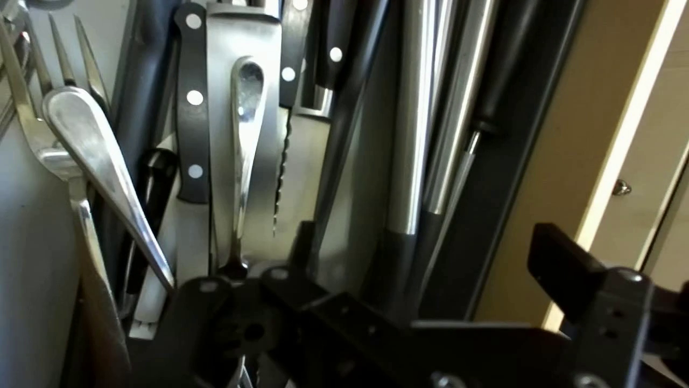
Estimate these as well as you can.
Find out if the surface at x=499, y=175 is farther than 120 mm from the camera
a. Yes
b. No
a
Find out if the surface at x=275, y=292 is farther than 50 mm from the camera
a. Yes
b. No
a
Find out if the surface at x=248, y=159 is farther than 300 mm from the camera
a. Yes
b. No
b
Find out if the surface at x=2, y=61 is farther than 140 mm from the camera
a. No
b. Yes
b
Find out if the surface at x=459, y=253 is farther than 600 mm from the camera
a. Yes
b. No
b
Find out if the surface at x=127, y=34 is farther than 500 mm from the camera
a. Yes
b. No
b
